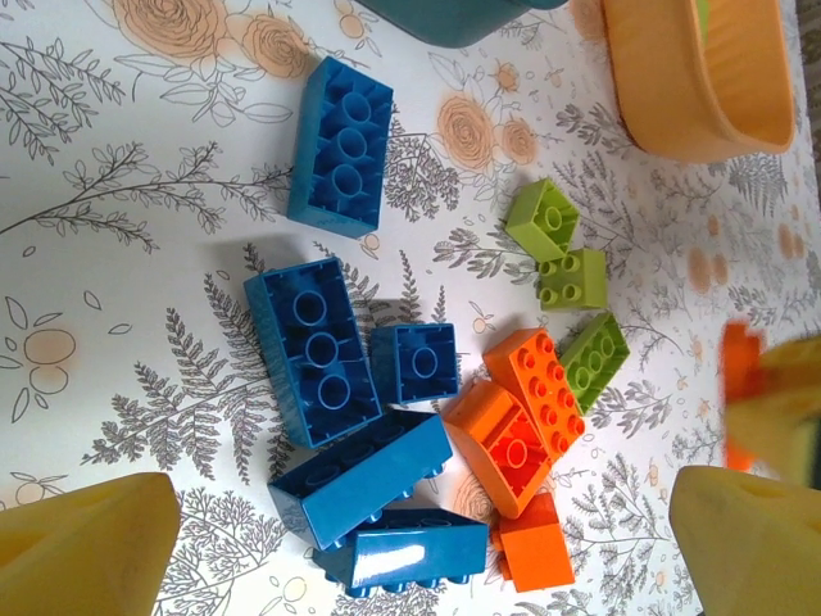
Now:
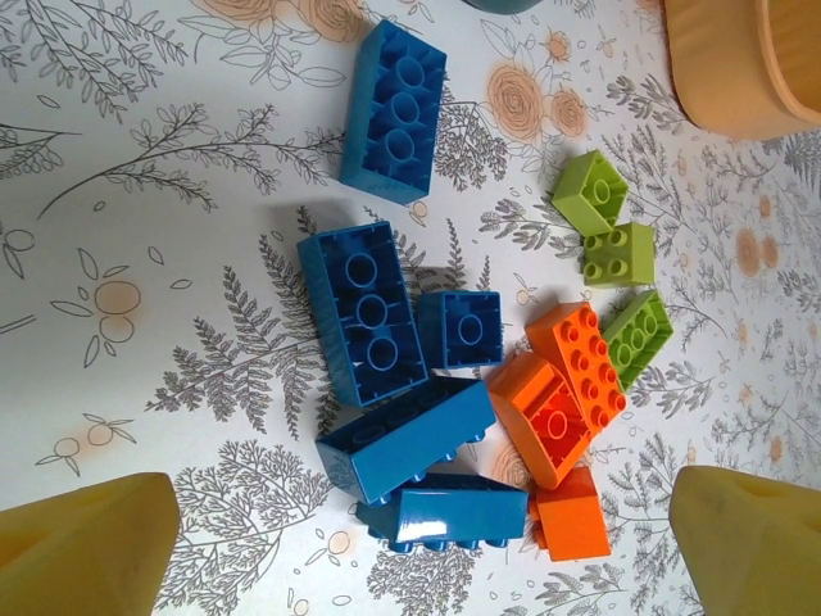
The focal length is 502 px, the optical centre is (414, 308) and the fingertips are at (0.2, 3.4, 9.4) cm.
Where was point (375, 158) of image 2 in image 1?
[322, 194]
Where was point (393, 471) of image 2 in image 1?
[347, 513]
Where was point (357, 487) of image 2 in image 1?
[310, 531]
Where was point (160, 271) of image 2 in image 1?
[97, 316]
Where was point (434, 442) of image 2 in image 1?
[390, 479]
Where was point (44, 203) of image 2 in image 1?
out of view
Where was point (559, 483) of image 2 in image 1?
[522, 511]
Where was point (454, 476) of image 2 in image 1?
[414, 512]
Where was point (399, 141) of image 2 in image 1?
[346, 176]
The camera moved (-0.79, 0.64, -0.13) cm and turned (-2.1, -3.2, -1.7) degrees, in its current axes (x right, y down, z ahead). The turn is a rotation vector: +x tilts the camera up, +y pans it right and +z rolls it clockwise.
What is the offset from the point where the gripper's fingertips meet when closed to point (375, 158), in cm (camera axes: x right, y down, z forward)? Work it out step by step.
Same point in image 1: (322, 194)
Lens distortion: small
With the camera's turn undone = (322, 194) rotated by (2.1, 3.2, 1.7) degrees = (354, 173)
Shift in x = 354 - 375 = -21 px
Pixels from centre = 354 - 414 = -60 px
Depth = (focal length * move right - pixels from centre * move ahead) / shift = (502 * (-0.79) - (-60) * (-0.13)) / (-21) = (-396.58 - 7.8) / (-21) = -404.38 / (-21) = 19.3 cm
Right of the camera = (x - centre x) * depth / focal length = (375 - 414) * 19.3 / 502 = -1.5 cm
Down from the camera = (y - centre y) * depth / focal length = (158 - 308) * 19.3 / 502 = -5.8 cm
Offset = (right, down, depth) - fingertips = (-1.5, -5.8, 19.3) - (0.2, 3.4, 9.4) = (-1.7, -9.2, 9.9) cm
Between the fingers? no
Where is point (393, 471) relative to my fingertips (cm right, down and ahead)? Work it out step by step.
Same point in image 1: (347, 513)
Lens distortion: small
With the camera's turn undone = (347, 513) rotated by (2.1, 3.2, 1.7) degrees = (370, 489)
Shift in x = 370 - 393 = -23 px
Pixels from centre = 370 - 414 = -44 px
Depth = (focal length * move right - pixels from centre * move ahead) / shift = (502 * (-0.79) - (-44) * (-0.13)) / (-23) = (-396.58 - 5.72) / (-23) = -402.3 / (-23) = 17.5 cm
Right of the camera = (x - centre x) * depth / focal length = (393 - 414) * 17.5 / 502 = -0.7 cm
Down from the camera = (y - centre y) * depth / focal length = (471 - 308) * 17.5 / 502 = 5.7 cm
Offset = (right, down, depth) - fingertips = (-0.7, 5.7, 17.5) - (0.2, 3.4, 9.4) = (-0.9, 2.3, 8.1) cm
Between the fingers? no
